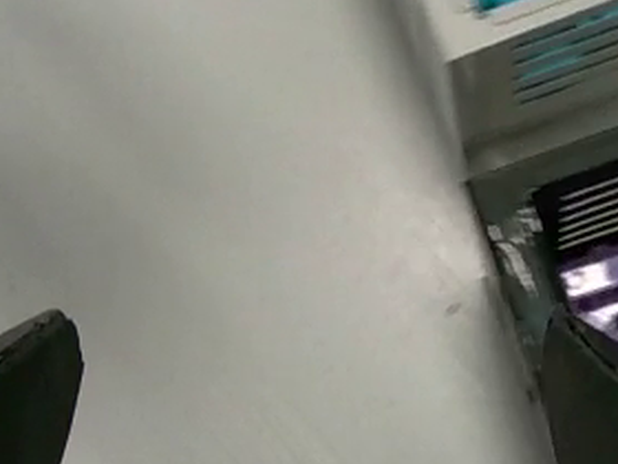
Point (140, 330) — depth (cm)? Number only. 41.9
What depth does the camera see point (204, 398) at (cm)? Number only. 40.2
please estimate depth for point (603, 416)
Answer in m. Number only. 0.115
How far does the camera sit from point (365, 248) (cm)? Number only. 40.3
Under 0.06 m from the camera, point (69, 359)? no
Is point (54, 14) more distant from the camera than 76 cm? no
